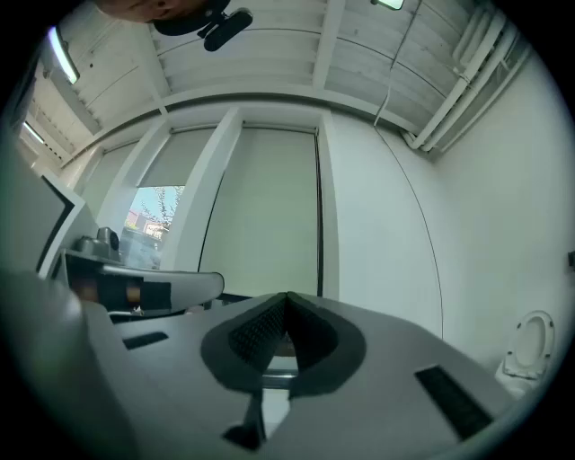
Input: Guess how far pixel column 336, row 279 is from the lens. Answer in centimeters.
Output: 57.7
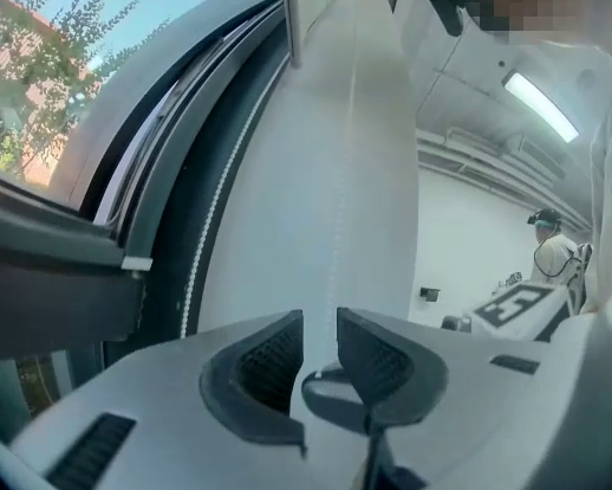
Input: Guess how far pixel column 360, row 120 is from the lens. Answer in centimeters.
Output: 20.5
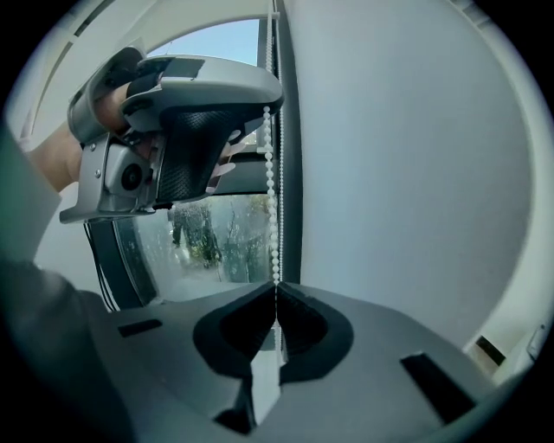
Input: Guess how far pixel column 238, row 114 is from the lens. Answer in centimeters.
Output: 7.4
